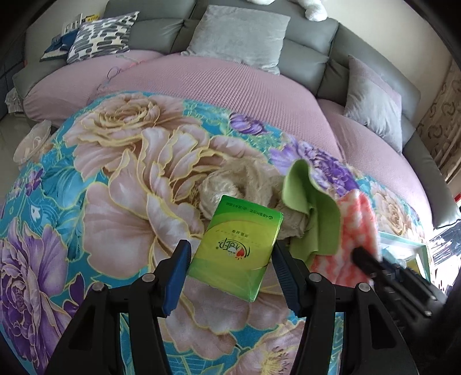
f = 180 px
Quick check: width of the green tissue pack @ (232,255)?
Maybe 4 centimeters.

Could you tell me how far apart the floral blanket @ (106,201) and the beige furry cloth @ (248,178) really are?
Straight line: 16 centimeters.

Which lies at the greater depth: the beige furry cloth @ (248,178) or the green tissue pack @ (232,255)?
The beige furry cloth is the farther one.

